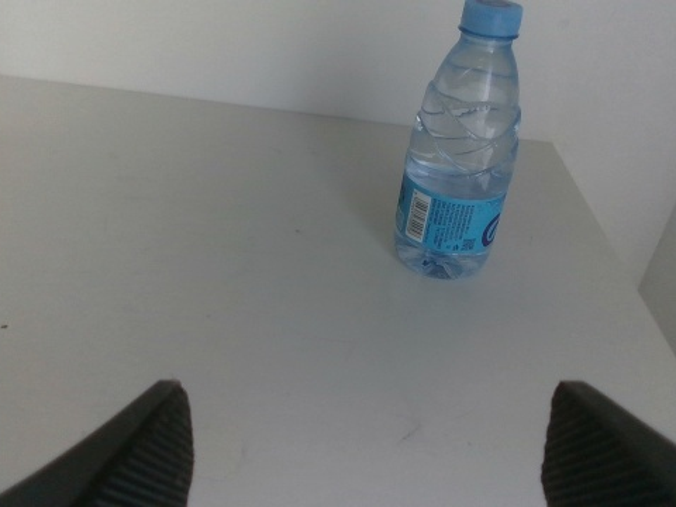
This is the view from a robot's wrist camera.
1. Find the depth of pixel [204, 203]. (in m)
0.469 m.
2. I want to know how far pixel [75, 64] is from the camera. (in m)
0.621 m.
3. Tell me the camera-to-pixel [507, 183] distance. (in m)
0.390 m.
